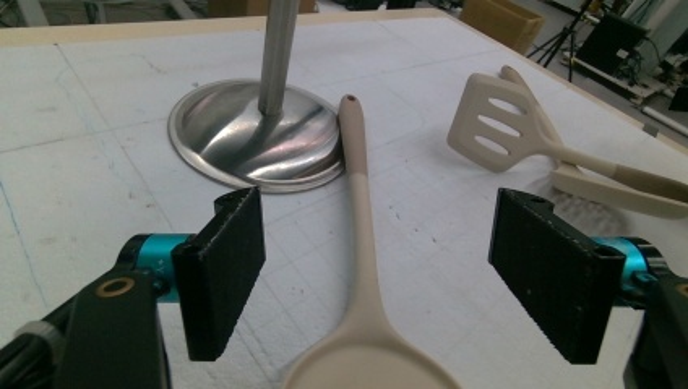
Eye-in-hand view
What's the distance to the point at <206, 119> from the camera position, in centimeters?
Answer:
27.1 centimeters
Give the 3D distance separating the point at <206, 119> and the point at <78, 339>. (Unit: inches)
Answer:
9.6 inches
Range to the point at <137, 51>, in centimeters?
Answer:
32.7 centimeters
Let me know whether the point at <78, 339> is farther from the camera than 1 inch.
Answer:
Yes
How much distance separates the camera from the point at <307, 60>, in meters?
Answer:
0.396 meters
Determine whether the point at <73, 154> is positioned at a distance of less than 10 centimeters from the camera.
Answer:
No
